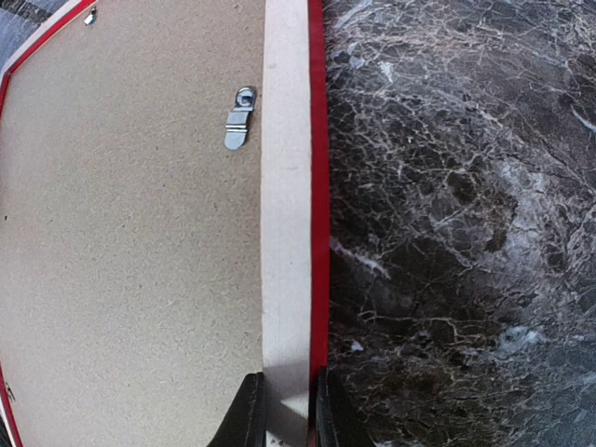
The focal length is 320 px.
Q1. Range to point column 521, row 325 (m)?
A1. Approx. 0.080 m

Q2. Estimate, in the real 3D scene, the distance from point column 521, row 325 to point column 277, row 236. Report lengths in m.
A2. Approx. 0.083 m

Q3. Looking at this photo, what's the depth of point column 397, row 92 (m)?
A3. Approx. 0.098 m

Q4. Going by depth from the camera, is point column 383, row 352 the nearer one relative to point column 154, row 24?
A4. Yep

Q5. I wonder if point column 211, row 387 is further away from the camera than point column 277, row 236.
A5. Yep

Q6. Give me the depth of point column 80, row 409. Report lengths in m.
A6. Approx. 0.143 m

